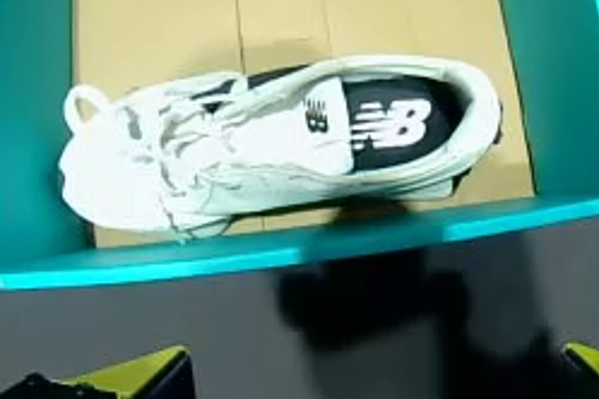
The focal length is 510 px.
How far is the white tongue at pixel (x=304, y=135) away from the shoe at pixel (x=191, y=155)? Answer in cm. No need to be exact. 7
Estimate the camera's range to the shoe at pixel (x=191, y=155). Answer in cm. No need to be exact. 28
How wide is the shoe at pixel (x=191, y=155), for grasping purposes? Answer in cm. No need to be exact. 7
